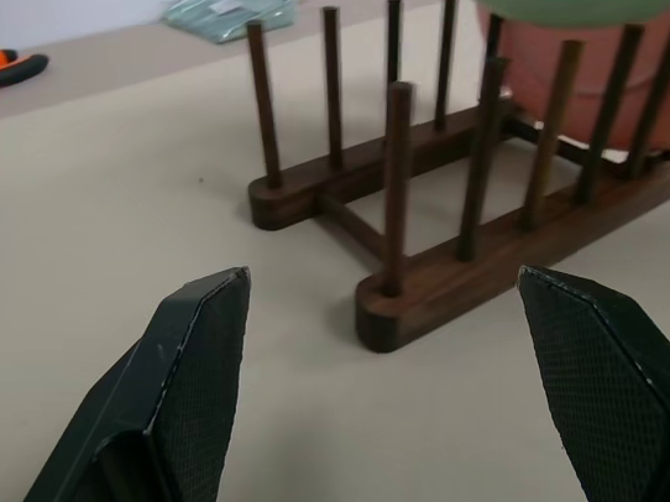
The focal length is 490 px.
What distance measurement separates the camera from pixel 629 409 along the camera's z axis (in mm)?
66

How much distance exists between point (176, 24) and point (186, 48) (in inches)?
3.44

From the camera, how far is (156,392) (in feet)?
0.202

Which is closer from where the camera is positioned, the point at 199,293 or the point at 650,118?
the point at 199,293

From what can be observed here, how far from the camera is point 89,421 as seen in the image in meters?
0.061

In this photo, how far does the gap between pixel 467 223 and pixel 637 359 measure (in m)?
0.119

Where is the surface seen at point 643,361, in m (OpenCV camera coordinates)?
(0.042, 0.015, 0.065)

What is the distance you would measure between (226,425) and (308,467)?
6.6cm

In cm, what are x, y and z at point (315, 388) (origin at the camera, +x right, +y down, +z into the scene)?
(-0.6, 4.7, 16.5)

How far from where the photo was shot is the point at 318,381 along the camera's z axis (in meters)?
0.168

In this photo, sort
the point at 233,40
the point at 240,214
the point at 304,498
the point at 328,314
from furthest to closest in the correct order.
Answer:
the point at 233,40 → the point at 240,214 → the point at 328,314 → the point at 304,498

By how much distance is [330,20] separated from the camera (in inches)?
8.49

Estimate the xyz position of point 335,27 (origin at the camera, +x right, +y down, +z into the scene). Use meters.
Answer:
(0.000, -0.101, 0.218)

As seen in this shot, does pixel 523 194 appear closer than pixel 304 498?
No

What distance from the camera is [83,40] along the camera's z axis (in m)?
0.520

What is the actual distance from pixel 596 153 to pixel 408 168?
11.2cm

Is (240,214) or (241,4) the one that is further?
(241,4)

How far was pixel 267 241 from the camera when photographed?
0.234 meters

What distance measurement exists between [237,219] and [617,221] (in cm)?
18.4

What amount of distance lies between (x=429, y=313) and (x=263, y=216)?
0.099 metres

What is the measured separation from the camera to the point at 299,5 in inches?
24.06

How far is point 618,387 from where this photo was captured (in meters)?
0.068

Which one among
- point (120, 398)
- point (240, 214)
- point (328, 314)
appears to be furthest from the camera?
point (240, 214)
